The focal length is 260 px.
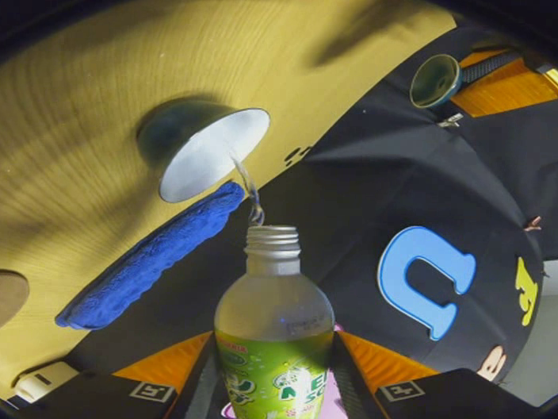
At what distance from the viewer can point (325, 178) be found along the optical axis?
0.536 meters

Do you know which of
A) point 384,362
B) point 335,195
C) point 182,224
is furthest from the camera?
point 335,195

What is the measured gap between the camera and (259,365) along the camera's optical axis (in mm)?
97

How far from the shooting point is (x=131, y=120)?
11.5cm

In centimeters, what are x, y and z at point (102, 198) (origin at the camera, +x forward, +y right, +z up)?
(14.7, -12.3, 1.3)

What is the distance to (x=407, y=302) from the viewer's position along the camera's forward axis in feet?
1.369

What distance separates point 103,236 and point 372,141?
0.509 meters

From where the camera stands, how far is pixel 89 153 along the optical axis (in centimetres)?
10.6

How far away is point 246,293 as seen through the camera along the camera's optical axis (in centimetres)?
11.3

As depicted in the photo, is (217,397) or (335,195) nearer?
(217,397)

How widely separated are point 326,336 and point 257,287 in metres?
0.044

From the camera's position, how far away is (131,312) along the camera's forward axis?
0.395m

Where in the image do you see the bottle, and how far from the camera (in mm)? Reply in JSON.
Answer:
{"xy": [273, 346], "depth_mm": 96}

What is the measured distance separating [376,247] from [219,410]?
0.473 m

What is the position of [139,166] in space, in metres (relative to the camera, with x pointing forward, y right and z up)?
(0.159, -0.098, 0.038)

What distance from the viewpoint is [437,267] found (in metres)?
0.440

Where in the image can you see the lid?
(434, 81)

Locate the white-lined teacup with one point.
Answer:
(206, 151)

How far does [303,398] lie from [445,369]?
511mm

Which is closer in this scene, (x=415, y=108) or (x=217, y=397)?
(x=217, y=397)
